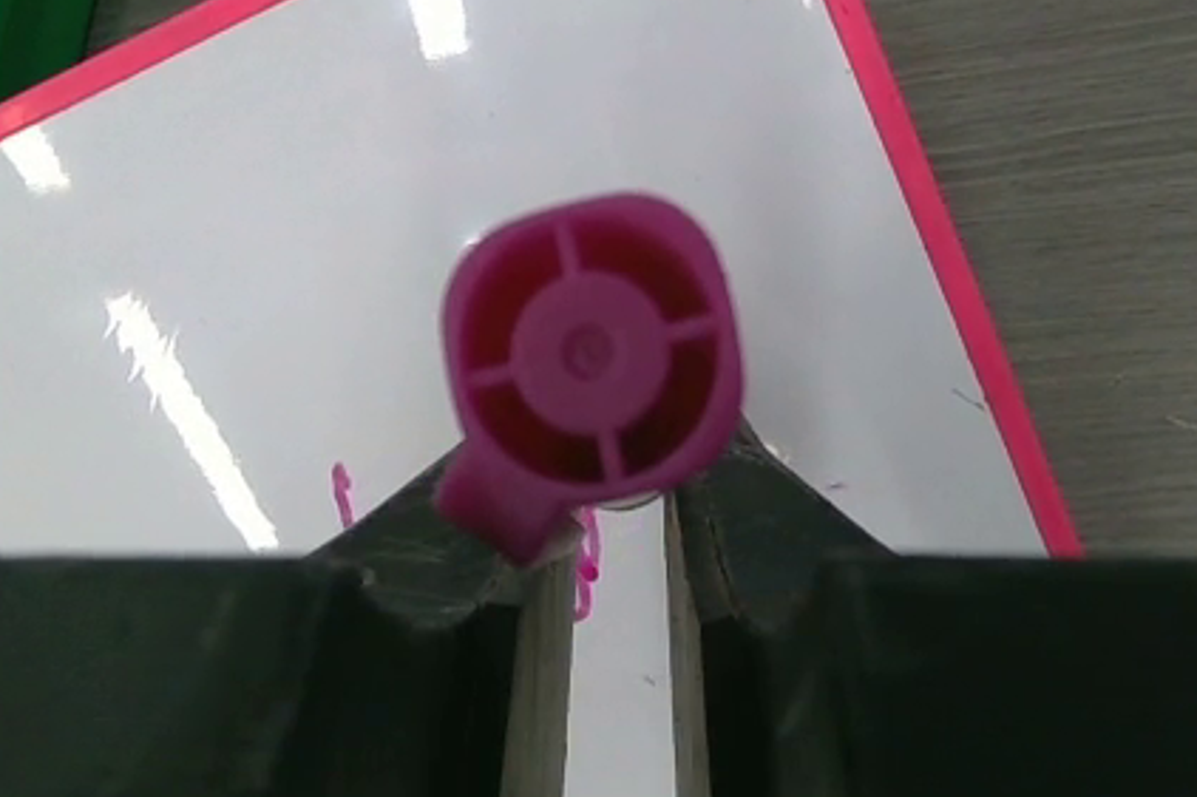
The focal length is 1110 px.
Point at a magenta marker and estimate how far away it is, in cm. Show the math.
Pixel: (591, 336)
Edges: (449, 380), (741, 380)
Size in pixels = 741 - 449 = 292 px
True size ≈ 1.8 cm
Depth = focal length · true size / size in pixels = 1110 · 1.8 / 292 = 6.8 cm
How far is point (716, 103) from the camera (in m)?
0.187
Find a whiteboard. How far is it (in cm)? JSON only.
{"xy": [106, 321], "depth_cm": 20.1}
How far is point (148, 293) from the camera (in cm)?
19.9
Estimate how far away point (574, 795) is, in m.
0.202
